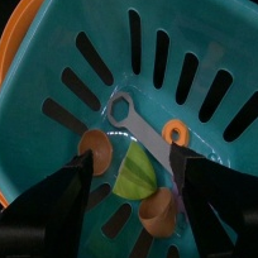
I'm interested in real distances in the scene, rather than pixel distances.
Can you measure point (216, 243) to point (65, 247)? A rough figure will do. ~8 cm
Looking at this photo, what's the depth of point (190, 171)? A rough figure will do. ~11 cm
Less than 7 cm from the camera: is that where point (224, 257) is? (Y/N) N
